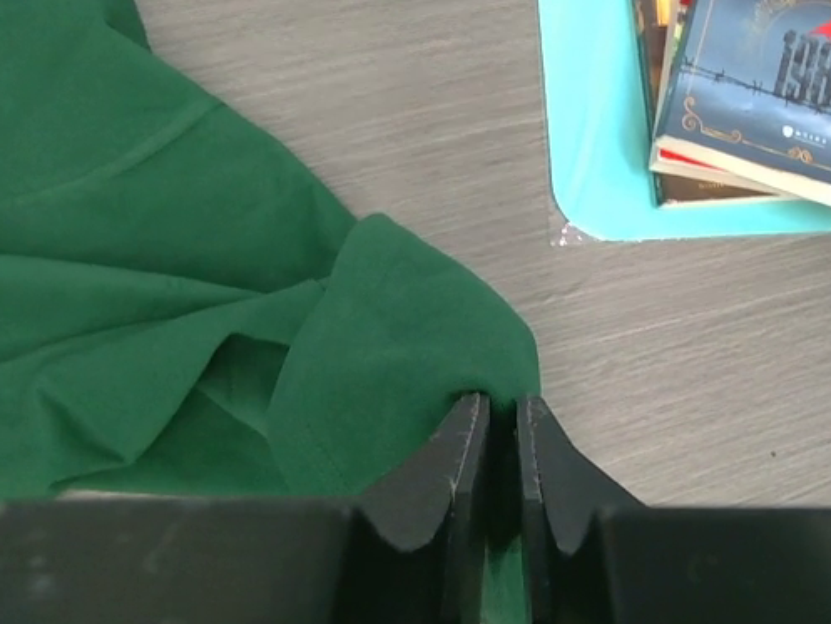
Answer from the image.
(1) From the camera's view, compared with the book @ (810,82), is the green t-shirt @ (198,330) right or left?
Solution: left
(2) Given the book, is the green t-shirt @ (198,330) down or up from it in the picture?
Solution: down
